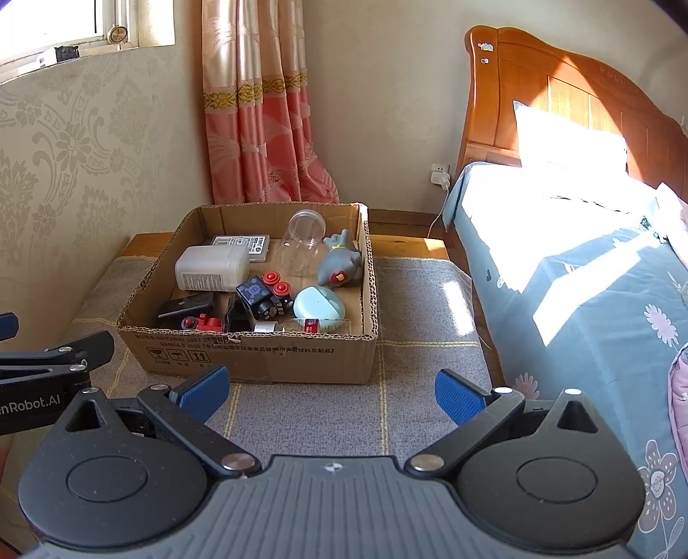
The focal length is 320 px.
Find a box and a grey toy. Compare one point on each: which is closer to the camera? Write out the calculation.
Box: at (252, 356), depth ≈ 27.8 cm
Grey toy: at (340, 268), depth ≈ 36.3 cm
Depths: 27.8 < 36.3
Answer: box
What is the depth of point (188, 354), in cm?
28.1
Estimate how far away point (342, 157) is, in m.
1.361
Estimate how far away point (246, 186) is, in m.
0.902
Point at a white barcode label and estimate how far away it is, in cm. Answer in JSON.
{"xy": [194, 282], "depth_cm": 35.9}
